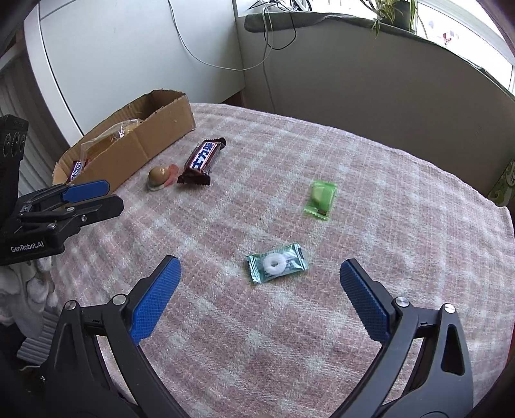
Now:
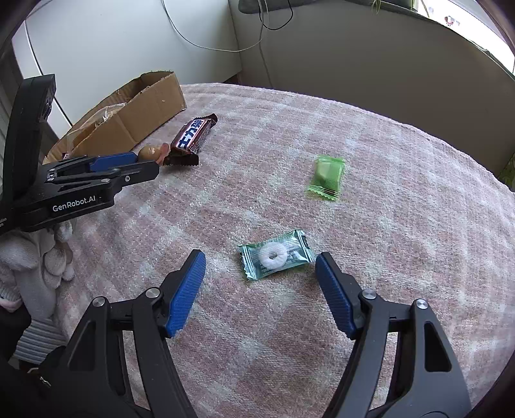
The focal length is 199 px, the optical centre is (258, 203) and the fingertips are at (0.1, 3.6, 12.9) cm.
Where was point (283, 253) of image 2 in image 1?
[283, 262]
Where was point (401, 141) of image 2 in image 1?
[389, 165]
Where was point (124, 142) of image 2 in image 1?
[138, 157]
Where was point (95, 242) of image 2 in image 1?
[112, 249]
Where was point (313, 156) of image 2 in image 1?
[309, 181]
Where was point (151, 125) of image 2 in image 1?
[163, 143]
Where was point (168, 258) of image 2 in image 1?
[184, 264]
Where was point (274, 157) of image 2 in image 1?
[276, 181]
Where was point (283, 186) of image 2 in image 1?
[283, 207]
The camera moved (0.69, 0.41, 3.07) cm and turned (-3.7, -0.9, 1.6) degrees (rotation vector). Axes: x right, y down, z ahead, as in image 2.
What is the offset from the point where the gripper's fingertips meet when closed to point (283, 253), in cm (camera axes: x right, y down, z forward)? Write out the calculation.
Same point in image 1: (283, 262)
Lens distortion: small
Corrected for the turn = (283, 262) rotated by (3.7, 0.9, -1.6) degrees = (287, 248)
Shift in y = 248 - 253 = -5 px, too small to triangulate
Depth by eye ≈ 12.4 cm
Right of the camera = (x - centre x) * depth / focal length = (283 - 258) * 12.4 / 199 = 1.6 cm
Down from the camera = (y - centre y) * depth / focal length = (253 - 203) * 12.4 / 199 = 3.1 cm
From the fingertips = (right, down, depth) - fingertips = (1.6, 3.1, 12.4) - (0.1, 3.6, 12.9) = (1.5, -0.5, -0.5) cm
Between the fingers? yes
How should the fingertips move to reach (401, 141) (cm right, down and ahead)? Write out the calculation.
Same point in image 1: (389, 165)
Lens distortion: too large to triangulate
Depth by eye ≈ 17.2 cm
Right of the camera ≈ 16.1 cm
Down from the camera ≈ -6.9 cm
From the fingertips = (right, down, depth) - fingertips = (16.1, -6.9, 17.2) - (0.1, 3.6, 12.9) = (16.0, -10.5, 4.3) cm
Between the fingers? no
